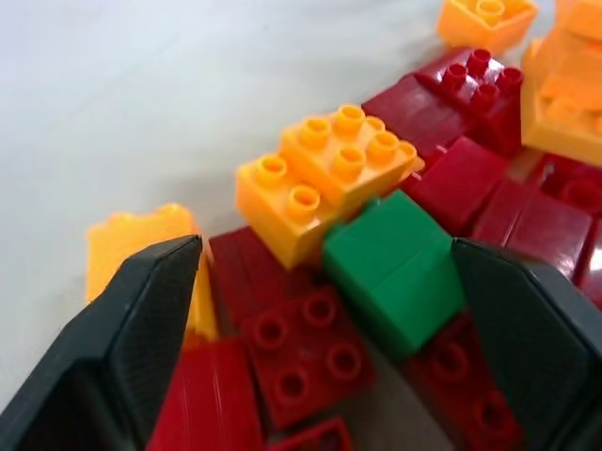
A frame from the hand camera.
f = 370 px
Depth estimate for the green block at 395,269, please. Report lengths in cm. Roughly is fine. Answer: That's 10 centimeters.
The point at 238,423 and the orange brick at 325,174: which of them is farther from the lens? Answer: The orange brick at 325,174, it's more distant.
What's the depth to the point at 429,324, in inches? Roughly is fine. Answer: That's 4 inches.
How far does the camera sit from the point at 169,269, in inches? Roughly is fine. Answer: It's roughly 3 inches from the lens.
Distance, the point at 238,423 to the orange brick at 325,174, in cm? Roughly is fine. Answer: The distance is about 7 centimeters.
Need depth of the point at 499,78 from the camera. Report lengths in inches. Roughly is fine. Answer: Estimated at 6 inches.
